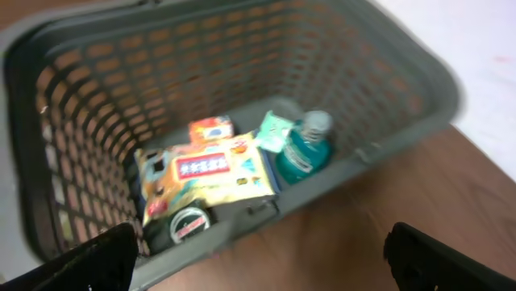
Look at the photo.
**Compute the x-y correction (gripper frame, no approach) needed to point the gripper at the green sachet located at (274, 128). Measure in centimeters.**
right 2.6 cm, down 11.5 cm

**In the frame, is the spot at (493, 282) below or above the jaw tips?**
below

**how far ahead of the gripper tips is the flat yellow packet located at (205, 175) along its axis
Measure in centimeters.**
28.3 cm

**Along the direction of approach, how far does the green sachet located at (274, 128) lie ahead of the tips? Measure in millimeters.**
383 mm

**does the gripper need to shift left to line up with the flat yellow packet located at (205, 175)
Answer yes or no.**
yes

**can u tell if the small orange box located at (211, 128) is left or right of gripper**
left

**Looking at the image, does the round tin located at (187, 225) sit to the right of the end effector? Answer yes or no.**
no

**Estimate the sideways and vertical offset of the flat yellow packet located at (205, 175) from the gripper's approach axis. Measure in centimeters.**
left 8.8 cm, down 15.5 cm

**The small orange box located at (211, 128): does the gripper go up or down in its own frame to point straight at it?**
down

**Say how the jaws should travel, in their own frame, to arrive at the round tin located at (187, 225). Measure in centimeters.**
left 10.8 cm, down 20.3 cm, forward 22.5 cm

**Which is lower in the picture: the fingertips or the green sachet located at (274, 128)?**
the fingertips

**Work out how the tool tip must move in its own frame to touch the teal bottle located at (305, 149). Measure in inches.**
right 2.5 in, down 3.7 in, forward 10.0 in

